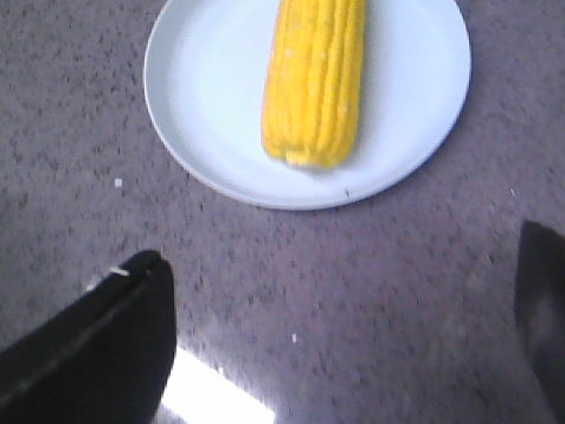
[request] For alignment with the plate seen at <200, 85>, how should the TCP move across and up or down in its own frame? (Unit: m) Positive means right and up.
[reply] (-0.086, -0.026)
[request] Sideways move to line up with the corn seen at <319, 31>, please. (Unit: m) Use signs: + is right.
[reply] -0.014
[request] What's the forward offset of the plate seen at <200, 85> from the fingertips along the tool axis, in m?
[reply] 0.234
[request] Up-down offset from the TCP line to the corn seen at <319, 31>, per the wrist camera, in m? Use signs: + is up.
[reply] +0.012
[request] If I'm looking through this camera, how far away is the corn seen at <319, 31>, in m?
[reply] 0.304
